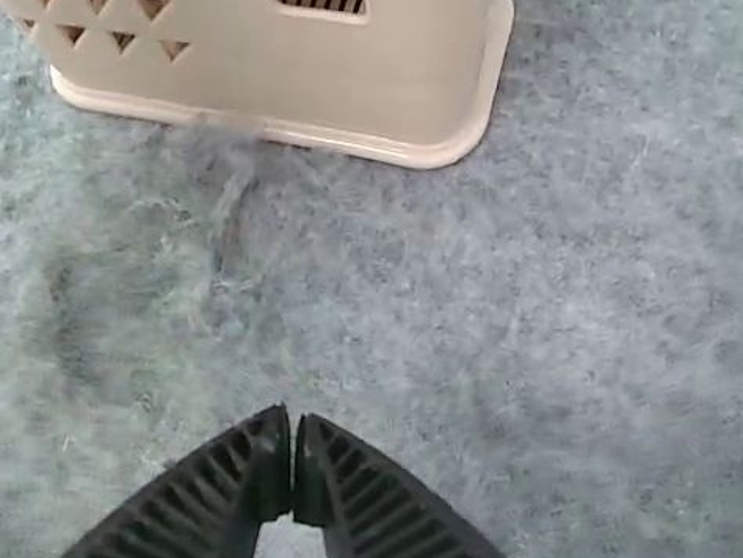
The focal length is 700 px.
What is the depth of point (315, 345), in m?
0.188
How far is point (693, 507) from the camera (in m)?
0.165
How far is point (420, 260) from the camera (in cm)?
19.2
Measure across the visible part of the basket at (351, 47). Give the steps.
Physical size ≈ 13.3 cm
Edge pixels: (44, 54), (503, 54)
Size in the image = 503 - 44 = 459 px
